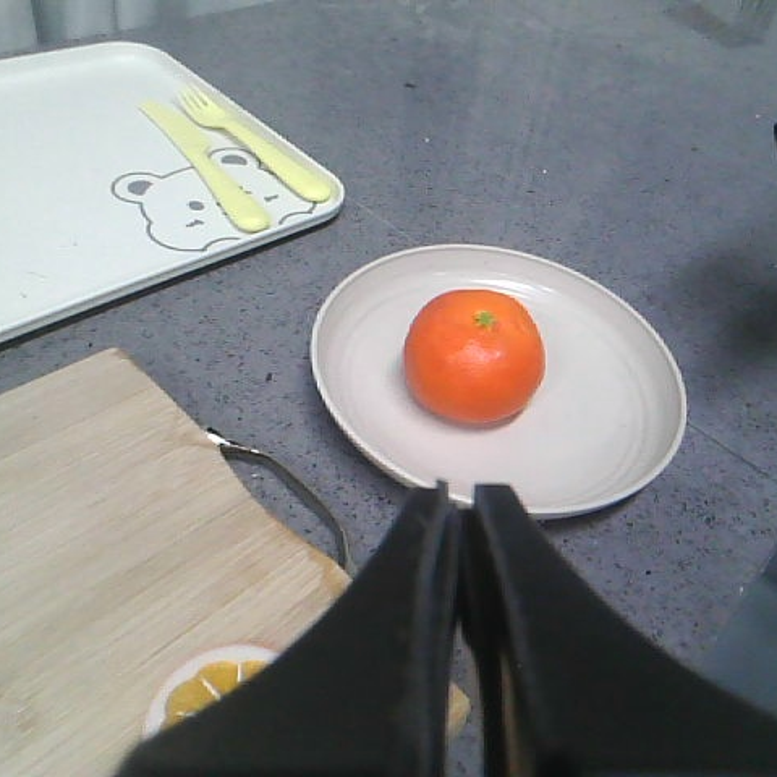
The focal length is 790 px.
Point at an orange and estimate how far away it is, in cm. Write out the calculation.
Position in the image: (475, 348)
Edge pixels: (403, 356), (544, 356)
Size in the image = 544 − 403 = 141 px
Actual size ≈ 7.1 cm
Depth = focal length × actual size / size in the image = 790 × 7.1 / 141 = 39.8 cm
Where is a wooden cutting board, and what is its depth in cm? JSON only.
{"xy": [110, 554], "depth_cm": 30.9}
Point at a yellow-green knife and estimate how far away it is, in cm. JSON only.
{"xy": [186, 136], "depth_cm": 55.6}
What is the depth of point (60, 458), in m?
0.337
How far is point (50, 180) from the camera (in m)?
0.496
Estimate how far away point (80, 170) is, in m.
0.510
